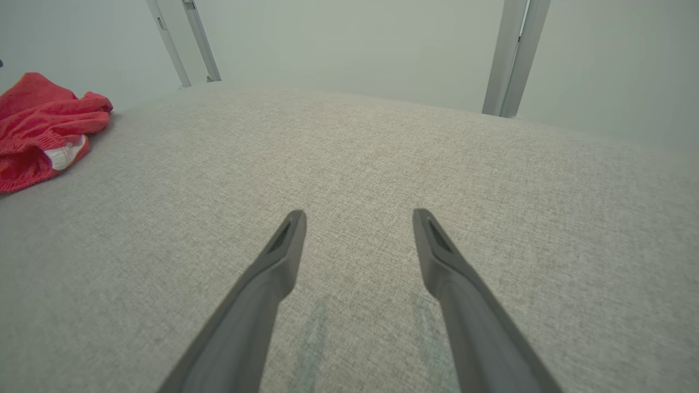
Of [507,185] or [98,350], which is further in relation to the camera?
[507,185]

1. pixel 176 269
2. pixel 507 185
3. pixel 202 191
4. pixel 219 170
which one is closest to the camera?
pixel 176 269

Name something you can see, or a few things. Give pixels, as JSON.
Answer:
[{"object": "garment", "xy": [37, 125]}]

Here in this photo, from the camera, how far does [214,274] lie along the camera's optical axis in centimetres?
15.7

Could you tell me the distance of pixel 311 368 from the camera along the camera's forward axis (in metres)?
0.116

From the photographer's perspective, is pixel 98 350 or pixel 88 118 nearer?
pixel 98 350

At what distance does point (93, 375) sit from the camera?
0.414ft

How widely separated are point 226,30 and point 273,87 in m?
0.662

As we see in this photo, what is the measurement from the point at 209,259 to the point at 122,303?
0.053 meters

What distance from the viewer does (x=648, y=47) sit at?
1.318ft

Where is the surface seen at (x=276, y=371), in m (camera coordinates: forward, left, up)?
(0.116, 0.032, -0.076)

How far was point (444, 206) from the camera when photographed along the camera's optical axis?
17.9cm

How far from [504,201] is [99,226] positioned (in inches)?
11.85

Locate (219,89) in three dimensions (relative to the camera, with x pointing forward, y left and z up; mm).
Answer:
(474, 229, 188)

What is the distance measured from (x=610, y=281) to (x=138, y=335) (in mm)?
241

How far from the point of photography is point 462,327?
0.067 metres

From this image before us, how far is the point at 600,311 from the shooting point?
0.119m

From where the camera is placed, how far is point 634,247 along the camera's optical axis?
0.466 ft
